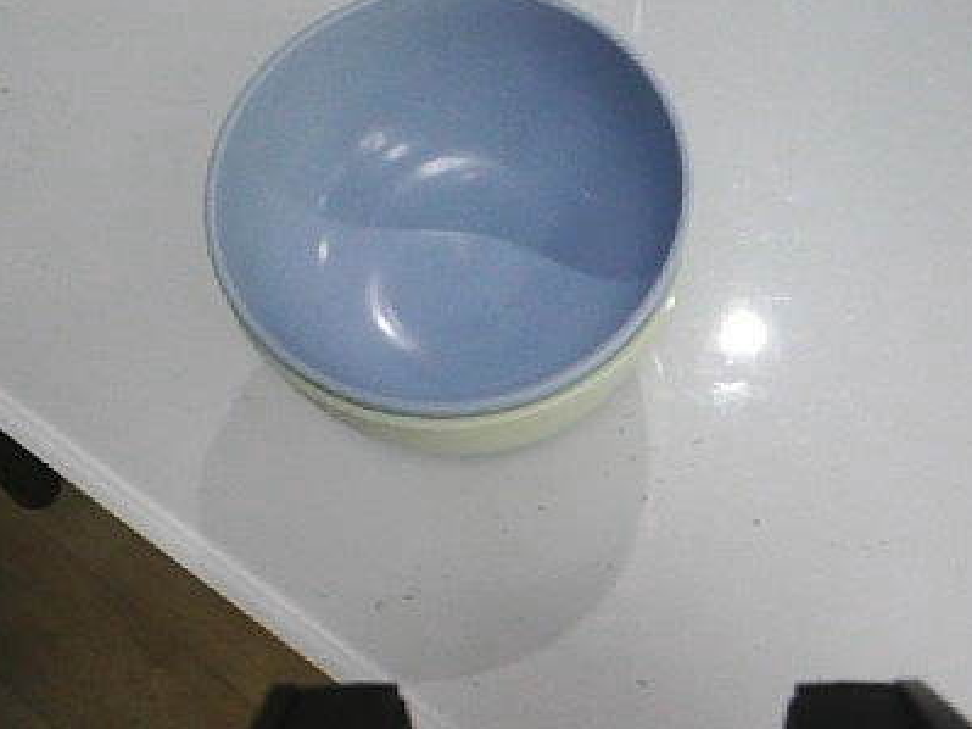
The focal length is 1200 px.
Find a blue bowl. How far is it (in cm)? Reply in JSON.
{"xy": [449, 169], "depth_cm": 39.4}
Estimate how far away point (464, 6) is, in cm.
35.5
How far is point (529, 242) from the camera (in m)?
0.392
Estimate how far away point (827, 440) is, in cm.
38.1
